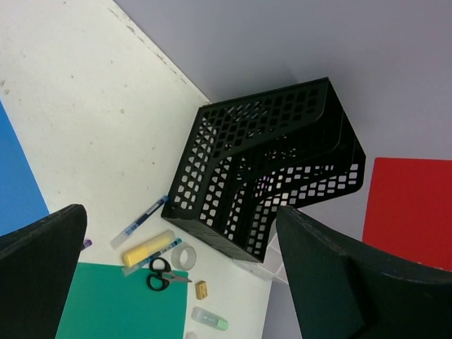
Which way should the green folder slide to reach the nearer side edge of the photo, right or left? Format: JSON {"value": "left"}
Where should a robot be, left or right of the green folder, to push it away from the side edge of the picture it's nearest? Format: JSON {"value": "left"}
